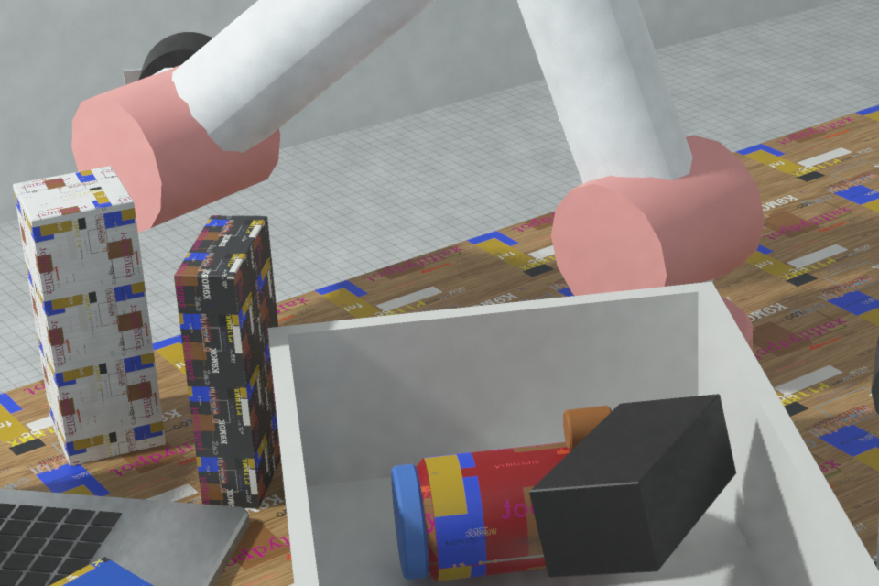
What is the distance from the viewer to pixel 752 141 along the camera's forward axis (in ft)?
12.918

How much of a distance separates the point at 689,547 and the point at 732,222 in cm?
26.7

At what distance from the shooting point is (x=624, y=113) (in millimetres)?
1410

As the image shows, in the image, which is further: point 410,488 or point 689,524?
point 410,488

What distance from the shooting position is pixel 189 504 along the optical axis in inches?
52.98

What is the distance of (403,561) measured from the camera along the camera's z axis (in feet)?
4.064

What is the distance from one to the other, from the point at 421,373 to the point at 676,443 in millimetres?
259

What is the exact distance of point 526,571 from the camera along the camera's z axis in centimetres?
126.9

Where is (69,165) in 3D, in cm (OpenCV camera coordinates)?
(-69.9, -24.1, 380.7)

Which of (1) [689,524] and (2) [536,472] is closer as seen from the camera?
(1) [689,524]

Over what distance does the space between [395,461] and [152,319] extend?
80.79 inches

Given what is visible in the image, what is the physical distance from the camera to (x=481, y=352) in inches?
53.08

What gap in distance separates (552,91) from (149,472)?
0.391 m

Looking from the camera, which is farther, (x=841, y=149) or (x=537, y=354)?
(x=841, y=149)

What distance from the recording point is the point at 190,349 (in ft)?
4.302

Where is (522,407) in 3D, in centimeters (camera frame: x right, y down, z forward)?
(5.6, 7.8, 137.0)

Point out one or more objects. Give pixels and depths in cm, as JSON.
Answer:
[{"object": "box", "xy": [634, 487], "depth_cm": 108.4}]

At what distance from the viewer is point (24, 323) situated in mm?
3388
